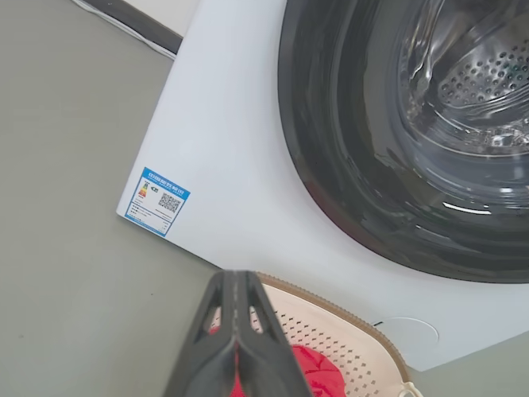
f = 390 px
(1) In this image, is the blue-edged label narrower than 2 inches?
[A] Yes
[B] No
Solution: [B]
